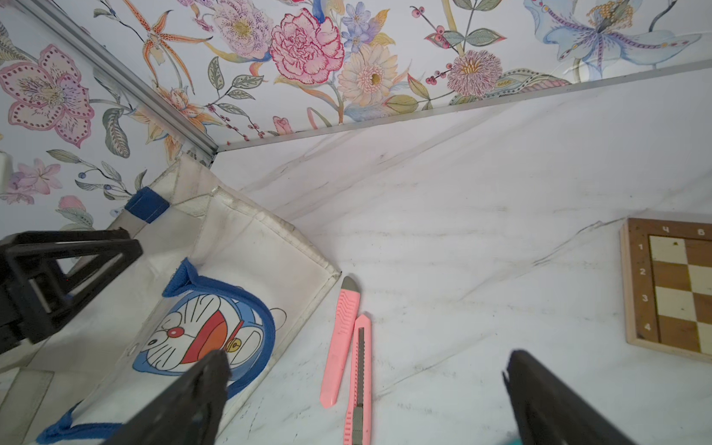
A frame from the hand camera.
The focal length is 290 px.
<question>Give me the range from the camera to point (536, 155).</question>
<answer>roughly 413 millimeters</answer>
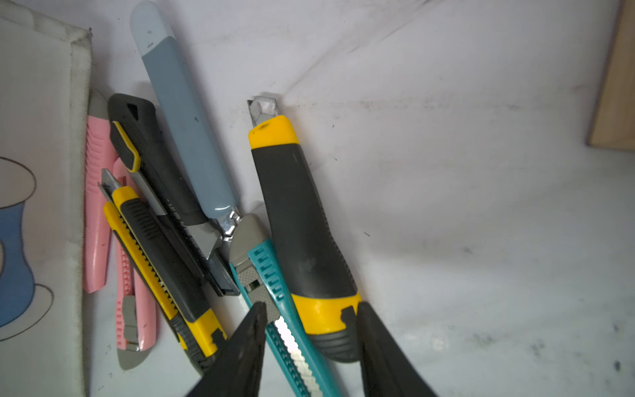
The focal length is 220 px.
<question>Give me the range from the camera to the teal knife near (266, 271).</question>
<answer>roughly 142 millimeters</answer>
